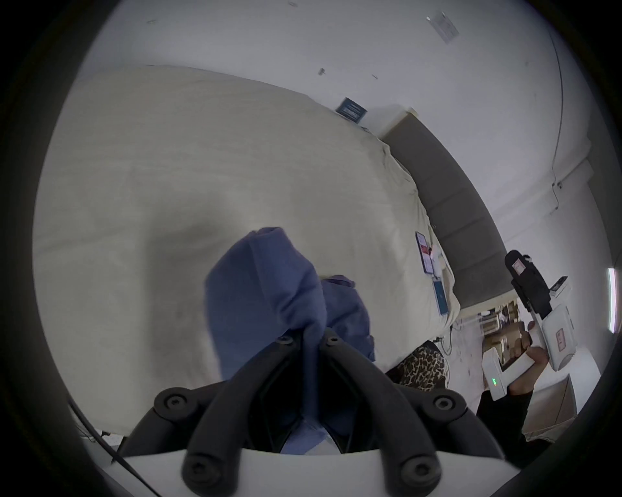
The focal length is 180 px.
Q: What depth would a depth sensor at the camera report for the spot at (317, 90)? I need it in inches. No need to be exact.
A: 30 inches
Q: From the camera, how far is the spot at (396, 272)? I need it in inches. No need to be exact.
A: 19 inches
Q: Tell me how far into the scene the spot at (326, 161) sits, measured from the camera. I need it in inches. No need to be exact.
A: 20 inches
